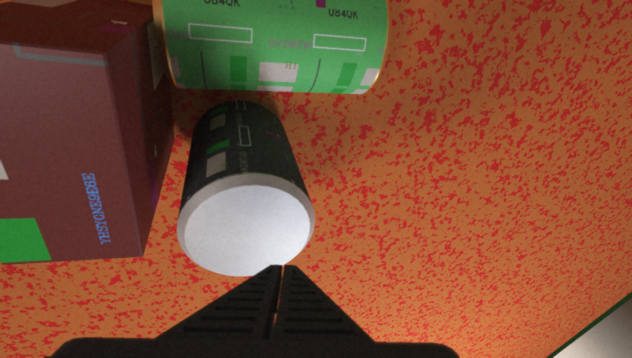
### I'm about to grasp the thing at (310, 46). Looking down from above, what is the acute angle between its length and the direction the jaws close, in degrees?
4

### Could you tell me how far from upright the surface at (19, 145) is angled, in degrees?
90

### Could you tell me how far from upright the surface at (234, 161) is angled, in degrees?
0

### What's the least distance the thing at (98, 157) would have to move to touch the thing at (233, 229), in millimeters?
13

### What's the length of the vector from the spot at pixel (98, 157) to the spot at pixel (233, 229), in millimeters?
70

